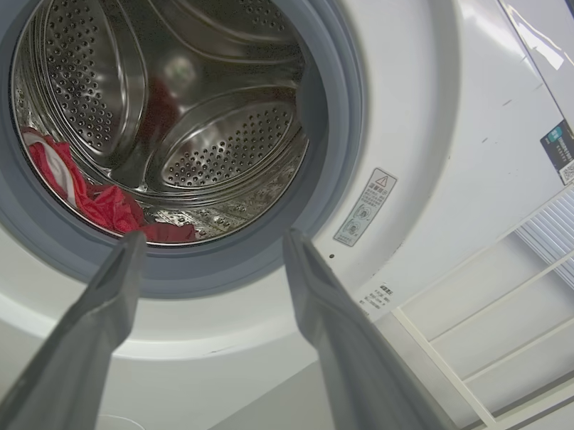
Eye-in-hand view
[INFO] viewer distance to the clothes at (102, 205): 41.4 cm
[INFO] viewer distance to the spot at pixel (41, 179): 35.1 cm
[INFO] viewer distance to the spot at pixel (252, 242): 38.0 cm
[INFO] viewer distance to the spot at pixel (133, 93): 59.5 cm
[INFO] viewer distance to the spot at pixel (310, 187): 34.2 cm
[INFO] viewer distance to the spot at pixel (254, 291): 38.7 cm
